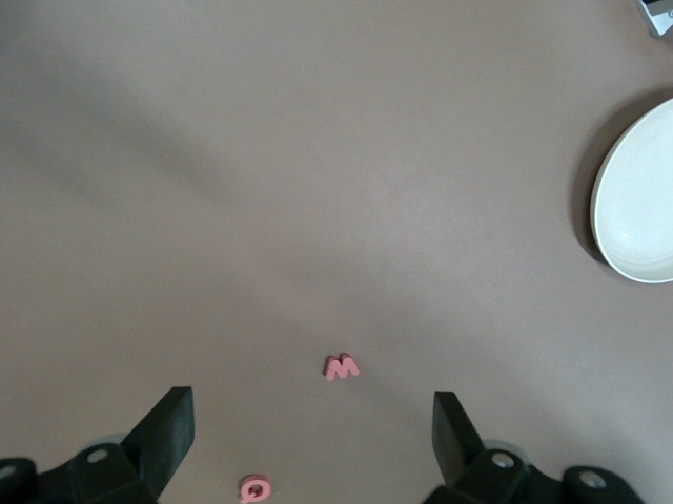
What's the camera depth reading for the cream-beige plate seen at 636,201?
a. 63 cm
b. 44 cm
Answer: b
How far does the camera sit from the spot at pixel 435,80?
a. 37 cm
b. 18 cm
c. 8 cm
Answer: a
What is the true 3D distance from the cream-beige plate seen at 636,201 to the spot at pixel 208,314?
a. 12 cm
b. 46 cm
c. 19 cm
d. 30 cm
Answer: b
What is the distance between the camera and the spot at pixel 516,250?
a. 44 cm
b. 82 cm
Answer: a
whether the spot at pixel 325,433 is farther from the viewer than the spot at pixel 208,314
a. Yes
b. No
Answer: a
